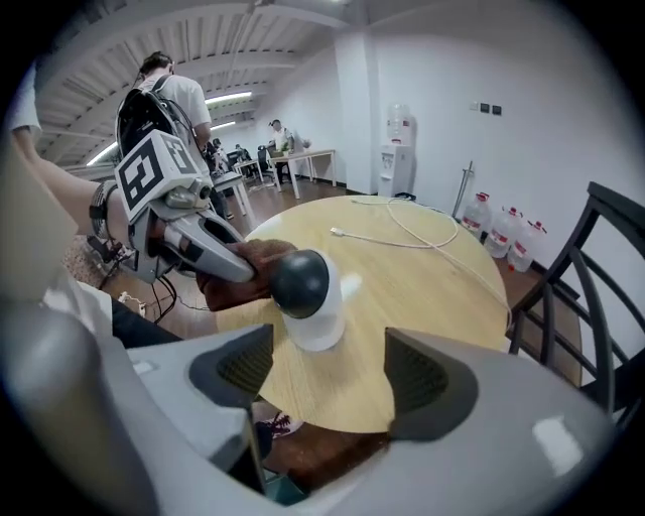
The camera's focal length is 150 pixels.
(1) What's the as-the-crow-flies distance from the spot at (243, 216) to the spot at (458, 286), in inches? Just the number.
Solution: 100.9
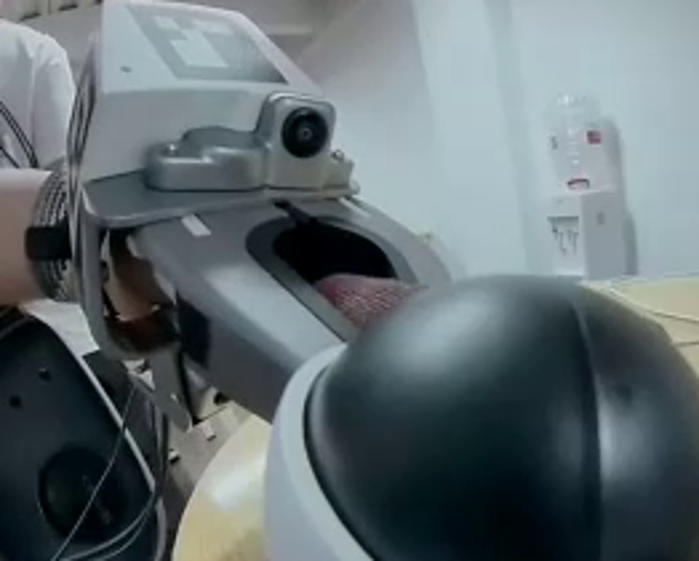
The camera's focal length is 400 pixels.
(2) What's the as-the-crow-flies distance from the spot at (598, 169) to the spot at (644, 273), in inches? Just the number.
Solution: 21.1
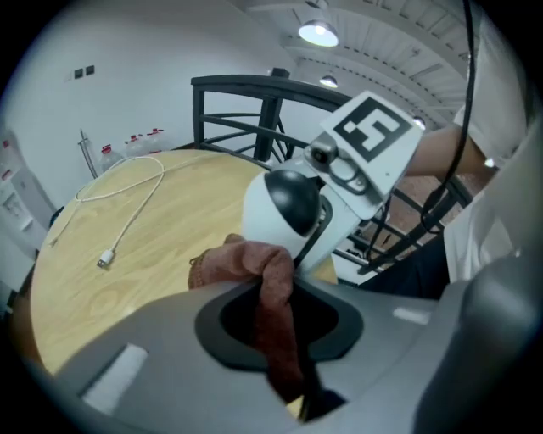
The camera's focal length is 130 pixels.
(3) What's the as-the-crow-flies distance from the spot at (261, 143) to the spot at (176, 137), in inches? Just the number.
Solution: 47.0
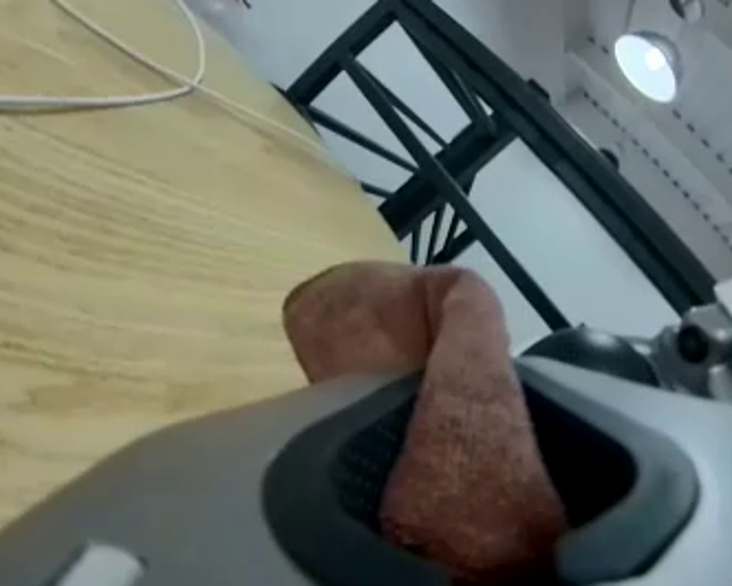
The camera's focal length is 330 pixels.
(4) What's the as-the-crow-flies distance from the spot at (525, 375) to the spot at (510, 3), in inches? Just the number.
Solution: 113.1
